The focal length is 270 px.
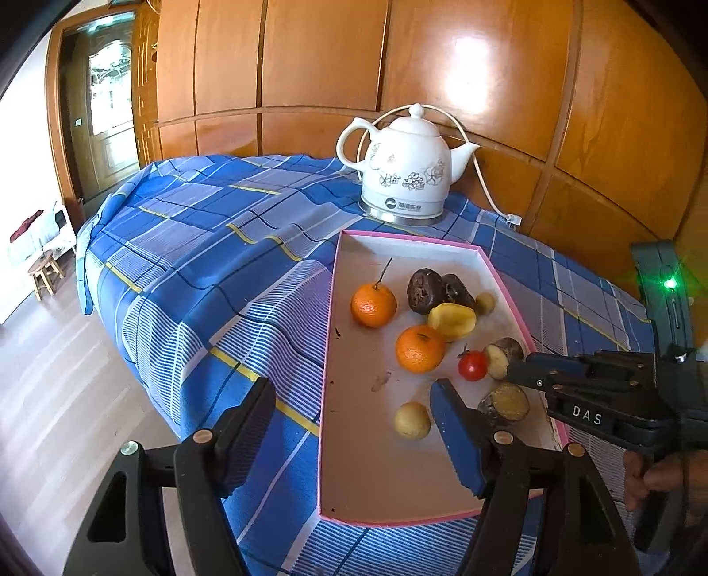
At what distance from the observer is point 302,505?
153 mm

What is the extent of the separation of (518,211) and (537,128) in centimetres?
19.2

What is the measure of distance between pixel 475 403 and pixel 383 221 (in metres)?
0.31

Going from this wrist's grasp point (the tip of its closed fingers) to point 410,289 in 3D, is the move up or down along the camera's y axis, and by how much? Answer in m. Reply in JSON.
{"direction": "up", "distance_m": 0.054}

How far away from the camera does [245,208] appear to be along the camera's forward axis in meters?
0.43

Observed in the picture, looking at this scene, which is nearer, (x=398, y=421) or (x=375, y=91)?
(x=398, y=421)

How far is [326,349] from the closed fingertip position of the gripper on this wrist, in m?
0.07

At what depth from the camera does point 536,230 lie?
478 mm

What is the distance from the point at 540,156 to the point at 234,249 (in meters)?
0.58

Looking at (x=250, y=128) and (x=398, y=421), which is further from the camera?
(x=250, y=128)

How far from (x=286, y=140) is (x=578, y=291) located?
2.604 ft

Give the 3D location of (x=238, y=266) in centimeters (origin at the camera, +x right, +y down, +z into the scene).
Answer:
(-12.3, -4.7, 27.5)

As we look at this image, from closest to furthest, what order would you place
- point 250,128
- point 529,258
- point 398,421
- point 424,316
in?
1. point 398,421
2. point 424,316
3. point 529,258
4. point 250,128

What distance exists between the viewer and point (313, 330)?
245mm

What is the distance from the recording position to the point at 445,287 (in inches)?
9.95

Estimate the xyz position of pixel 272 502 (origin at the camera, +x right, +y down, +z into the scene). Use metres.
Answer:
(-0.054, 0.131, 0.145)

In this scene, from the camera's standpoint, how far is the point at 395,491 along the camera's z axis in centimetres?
15.0

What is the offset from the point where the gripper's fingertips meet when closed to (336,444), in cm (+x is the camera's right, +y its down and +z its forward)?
(-1.1, 5.9, 4.1)

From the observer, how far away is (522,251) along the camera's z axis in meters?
0.41

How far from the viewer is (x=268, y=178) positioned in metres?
0.55

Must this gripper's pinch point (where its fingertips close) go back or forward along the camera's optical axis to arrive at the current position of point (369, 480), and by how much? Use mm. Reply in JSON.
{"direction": "forward", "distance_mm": 24}

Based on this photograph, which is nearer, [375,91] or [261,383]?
[261,383]

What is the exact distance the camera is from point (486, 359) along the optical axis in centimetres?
20.9

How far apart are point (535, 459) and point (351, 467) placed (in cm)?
13.0

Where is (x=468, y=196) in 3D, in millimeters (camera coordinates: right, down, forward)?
(256, -249, 523)

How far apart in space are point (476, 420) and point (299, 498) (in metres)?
0.14

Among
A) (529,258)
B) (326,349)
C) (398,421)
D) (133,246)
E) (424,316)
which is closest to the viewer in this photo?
(398,421)
